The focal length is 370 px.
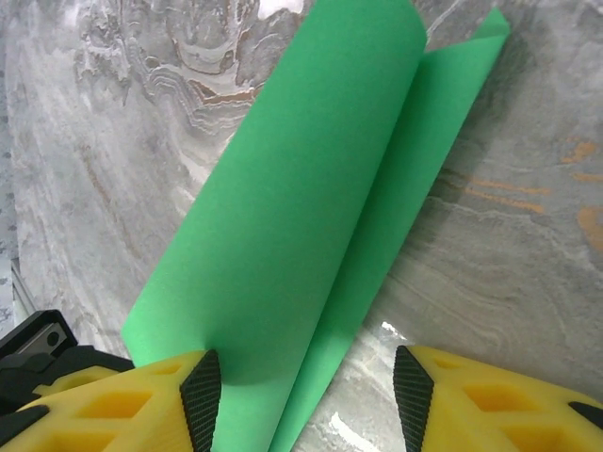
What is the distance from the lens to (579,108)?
6.7 centimetres

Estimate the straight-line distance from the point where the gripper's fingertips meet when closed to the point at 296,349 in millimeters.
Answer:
9

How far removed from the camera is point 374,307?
103mm

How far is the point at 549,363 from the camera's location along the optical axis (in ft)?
0.244

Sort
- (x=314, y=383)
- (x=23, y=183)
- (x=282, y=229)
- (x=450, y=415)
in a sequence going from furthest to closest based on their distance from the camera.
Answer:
(x=23, y=183), (x=314, y=383), (x=282, y=229), (x=450, y=415)

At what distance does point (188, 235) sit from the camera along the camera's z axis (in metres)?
0.085

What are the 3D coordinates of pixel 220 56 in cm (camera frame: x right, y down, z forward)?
(-3.2, -6.6, 14.2)

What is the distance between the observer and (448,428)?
2.45 inches

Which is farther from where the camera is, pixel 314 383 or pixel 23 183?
pixel 23 183

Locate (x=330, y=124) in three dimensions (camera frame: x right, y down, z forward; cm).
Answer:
(0.5, -2.0, 7.4)

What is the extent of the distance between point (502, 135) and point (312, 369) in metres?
0.085

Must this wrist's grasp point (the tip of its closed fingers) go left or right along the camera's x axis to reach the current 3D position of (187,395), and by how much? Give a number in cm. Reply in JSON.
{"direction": "left", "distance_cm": 2.4}

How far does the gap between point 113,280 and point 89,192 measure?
7.1 centimetres

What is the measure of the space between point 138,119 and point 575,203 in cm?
20.0

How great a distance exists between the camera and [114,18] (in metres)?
0.210

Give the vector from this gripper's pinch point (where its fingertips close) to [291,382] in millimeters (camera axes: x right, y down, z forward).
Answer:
(-4, 11, 16)

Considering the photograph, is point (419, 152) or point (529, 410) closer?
point (529, 410)

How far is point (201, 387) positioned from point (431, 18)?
3.87 inches

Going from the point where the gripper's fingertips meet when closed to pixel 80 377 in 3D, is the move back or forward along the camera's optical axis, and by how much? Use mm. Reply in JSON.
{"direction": "forward", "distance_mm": 32}

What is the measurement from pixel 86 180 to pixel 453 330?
0.922ft

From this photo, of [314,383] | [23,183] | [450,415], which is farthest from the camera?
[23,183]

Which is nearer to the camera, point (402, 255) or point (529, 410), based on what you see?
point (529, 410)

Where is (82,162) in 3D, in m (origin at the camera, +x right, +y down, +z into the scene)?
(-0.167, -0.049, 0.277)

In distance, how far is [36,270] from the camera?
449 millimetres

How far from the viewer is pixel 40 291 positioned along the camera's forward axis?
443 millimetres

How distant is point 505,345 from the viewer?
8.0 centimetres

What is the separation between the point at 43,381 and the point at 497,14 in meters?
0.165
